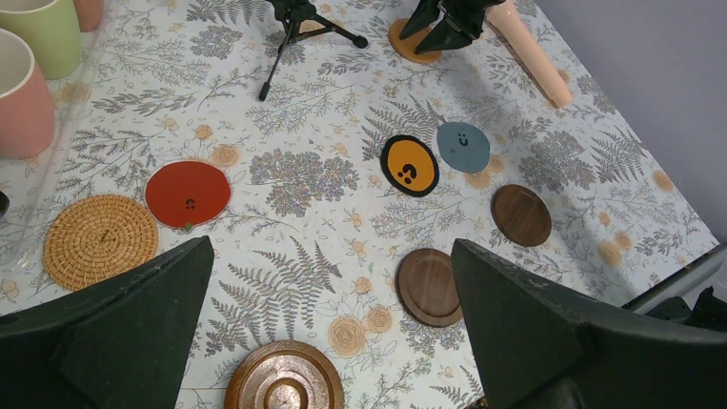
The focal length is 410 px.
Prompt: Let's figure out how wide the red coaster near (187, 194) is. I need it in centimeters.
Response: 8.5 cm

Prompt: The grey-blue coaster near (464, 148) — depth (centimeters)?
Response: 57.8 cm

Prompt: Let me check the distance from the red coaster near (187, 194) to the pink cylindrical handle near (504, 19). I need it in centimeters.
Response: 59.9 cm

